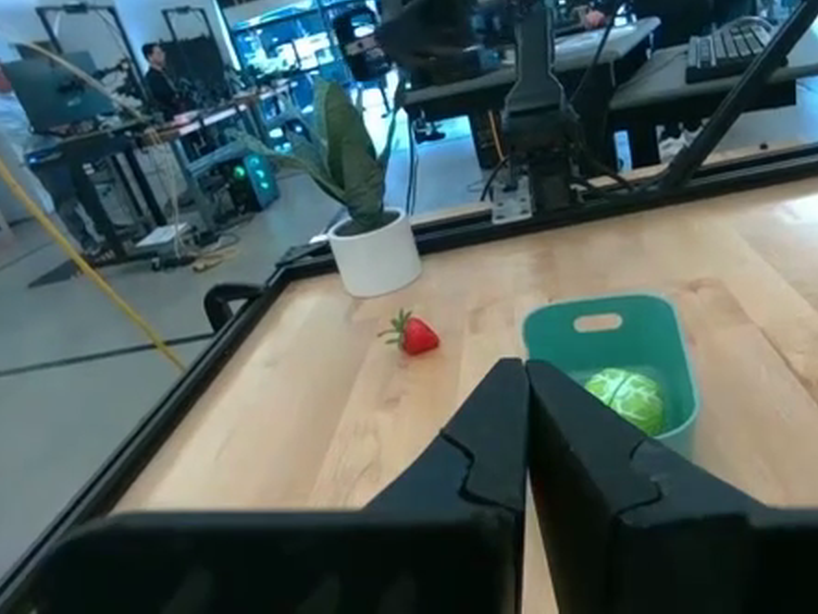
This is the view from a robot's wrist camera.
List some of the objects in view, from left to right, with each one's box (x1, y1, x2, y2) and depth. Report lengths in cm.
- computer monitor: [4, 52, 115, 131]; 364.4 cm
- potted plant: [272, 80, 420, 298]; 66.6 cm
- red strawberry: [379, 311, 440, 355]; 53.1 cm
- green plastic bin: [522, 294, 700, 459]; 42.1 cm
- black keyboard: [685, 26, 770, 83]; 102.3 cm

